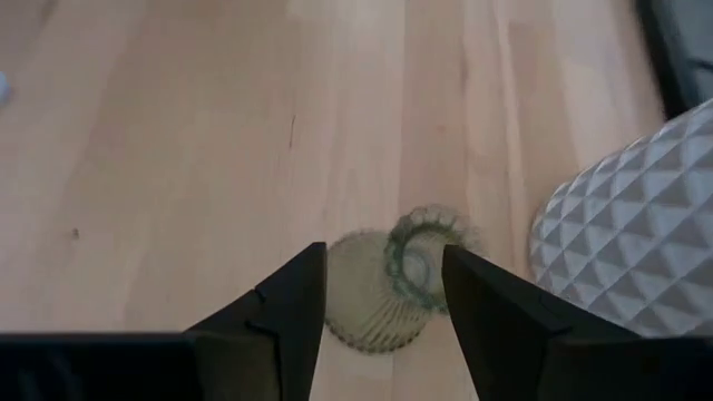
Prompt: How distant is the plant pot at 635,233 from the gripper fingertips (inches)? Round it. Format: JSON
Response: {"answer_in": 5}

